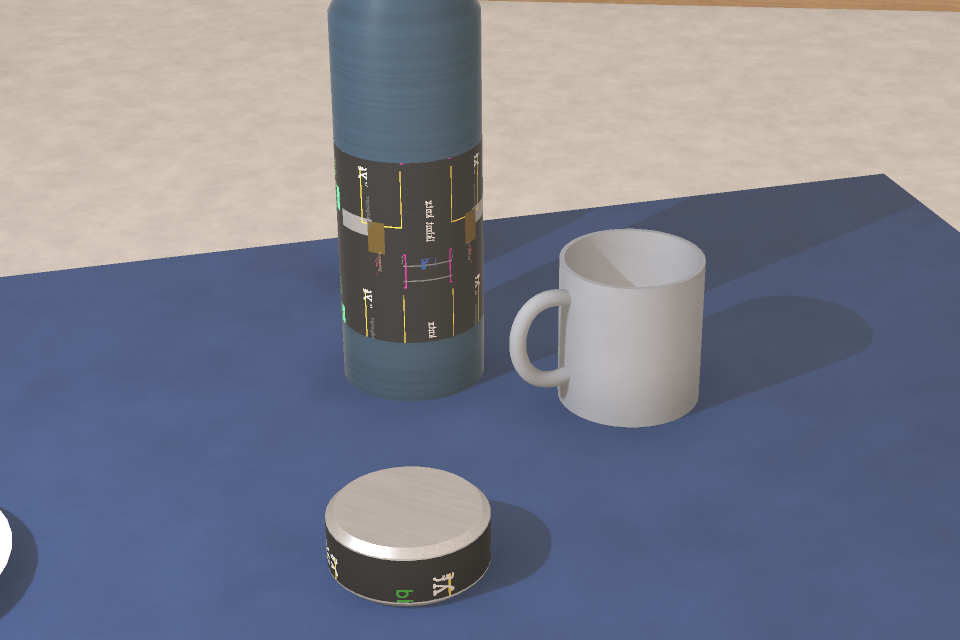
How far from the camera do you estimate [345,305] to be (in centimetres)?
107.3

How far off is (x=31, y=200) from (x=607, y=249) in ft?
7.031

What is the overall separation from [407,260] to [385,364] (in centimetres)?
7.2

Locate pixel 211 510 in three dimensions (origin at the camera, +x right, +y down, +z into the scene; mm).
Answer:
(-147, 104, 966)

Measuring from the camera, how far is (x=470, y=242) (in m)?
1.047

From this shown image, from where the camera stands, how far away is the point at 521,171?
10.306ft

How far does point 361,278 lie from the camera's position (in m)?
1.048

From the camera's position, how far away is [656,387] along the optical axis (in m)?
1.033

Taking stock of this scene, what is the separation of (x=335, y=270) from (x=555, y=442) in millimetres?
281

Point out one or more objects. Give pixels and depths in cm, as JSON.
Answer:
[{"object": "mug", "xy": [621, 329], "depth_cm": 101.5}]

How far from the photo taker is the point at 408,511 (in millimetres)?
899

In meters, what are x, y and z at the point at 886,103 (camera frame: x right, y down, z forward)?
(0.793, -0.423, 3.444)

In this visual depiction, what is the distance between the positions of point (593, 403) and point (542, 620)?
0.657 ft

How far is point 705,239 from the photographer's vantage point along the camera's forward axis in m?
1.286

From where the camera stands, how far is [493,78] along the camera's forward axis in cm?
359.8

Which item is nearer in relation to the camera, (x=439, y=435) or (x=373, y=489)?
(x=373, y=489)

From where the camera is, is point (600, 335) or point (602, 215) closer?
point (600, 335)

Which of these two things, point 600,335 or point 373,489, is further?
point 600,335
